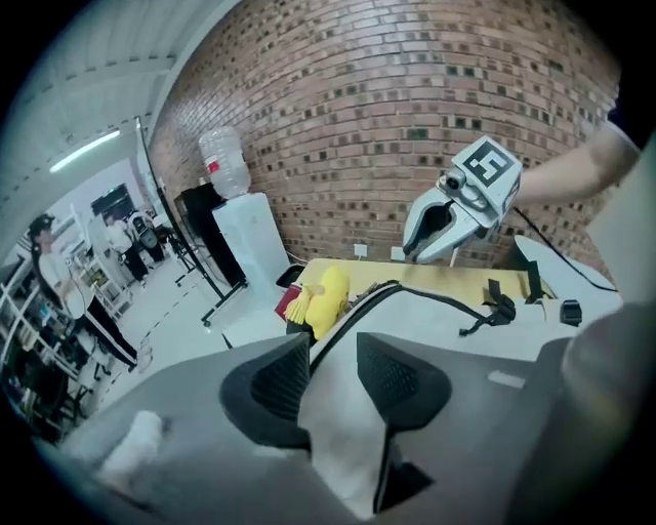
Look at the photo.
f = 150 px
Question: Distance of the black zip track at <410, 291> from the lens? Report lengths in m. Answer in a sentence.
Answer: The scene depth at the black zip track at <410, 291> is 0.222 meters.

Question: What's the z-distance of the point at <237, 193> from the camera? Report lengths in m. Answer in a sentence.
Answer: The distance between the camera and the point at <237, 193> comes out to 0.865 meters.

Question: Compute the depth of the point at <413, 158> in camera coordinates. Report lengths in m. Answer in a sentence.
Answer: The camera sees the point at <413, 158> at a depth of 0.595 meters.

